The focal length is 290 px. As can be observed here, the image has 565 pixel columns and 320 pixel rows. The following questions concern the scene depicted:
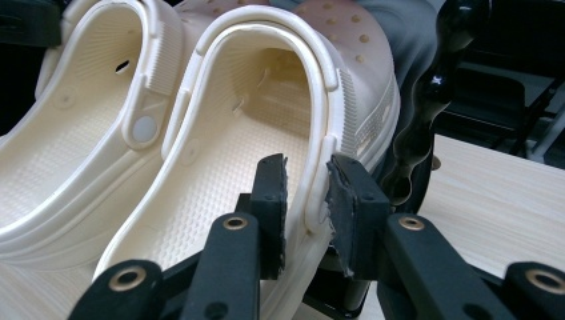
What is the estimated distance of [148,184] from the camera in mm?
178

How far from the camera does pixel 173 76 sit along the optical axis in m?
0.166

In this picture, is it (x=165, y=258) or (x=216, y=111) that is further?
(x=216, y=111)

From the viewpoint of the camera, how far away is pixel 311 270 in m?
0.103

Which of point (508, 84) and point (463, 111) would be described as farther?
point (508, 84)

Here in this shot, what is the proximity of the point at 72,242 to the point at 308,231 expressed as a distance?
14.1cm

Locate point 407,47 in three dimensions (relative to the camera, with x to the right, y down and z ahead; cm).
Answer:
(11.5, -10.3, 26.2)

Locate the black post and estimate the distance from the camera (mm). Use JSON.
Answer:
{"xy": [420, 120], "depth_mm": 127}

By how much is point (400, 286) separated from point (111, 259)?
0.113 meters

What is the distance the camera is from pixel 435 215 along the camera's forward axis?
33.6 centimetres

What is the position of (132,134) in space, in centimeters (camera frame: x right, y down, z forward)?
(-8.2, -1.5, 15.9)

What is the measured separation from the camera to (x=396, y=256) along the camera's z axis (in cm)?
6.5

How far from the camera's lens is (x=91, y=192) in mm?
153

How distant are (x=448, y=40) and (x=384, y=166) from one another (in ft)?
0.359

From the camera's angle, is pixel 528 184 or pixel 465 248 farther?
pixel 528 184

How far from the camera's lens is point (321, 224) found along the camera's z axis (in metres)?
0.101

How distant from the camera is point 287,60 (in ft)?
0.702

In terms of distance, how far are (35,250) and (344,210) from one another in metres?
0.166
